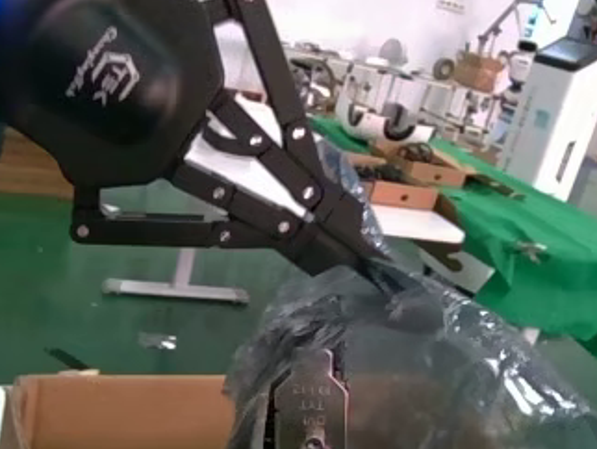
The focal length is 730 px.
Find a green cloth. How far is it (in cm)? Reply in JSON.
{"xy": [596, 288], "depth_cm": 177.4}
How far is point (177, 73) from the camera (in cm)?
25.7
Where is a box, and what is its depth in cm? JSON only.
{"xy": [477, 73], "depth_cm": 609.2}
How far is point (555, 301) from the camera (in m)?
1.75
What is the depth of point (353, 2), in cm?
696.4
